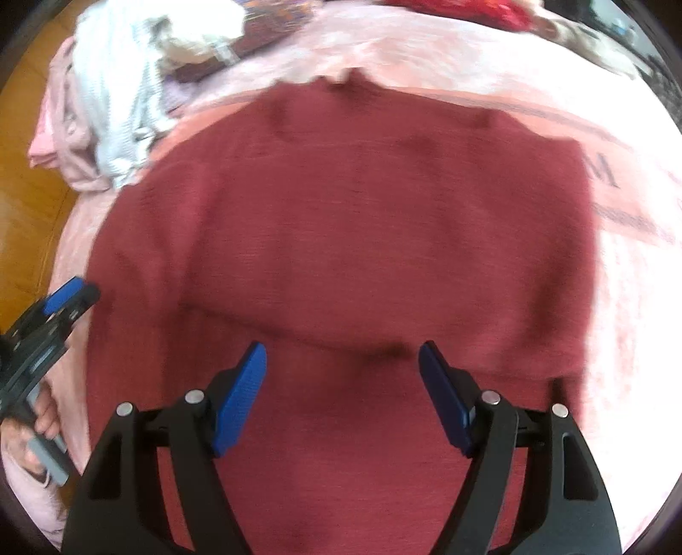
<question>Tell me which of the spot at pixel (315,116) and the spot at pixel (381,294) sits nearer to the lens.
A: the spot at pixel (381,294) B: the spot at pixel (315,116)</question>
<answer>A</answer>
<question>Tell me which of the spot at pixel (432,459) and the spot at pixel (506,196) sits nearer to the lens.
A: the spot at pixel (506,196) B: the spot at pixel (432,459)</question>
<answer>B</answer>
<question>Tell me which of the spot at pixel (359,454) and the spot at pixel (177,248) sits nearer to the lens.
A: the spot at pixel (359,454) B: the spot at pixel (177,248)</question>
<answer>A</answer>
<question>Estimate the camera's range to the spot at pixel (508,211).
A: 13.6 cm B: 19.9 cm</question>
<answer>A</answer>
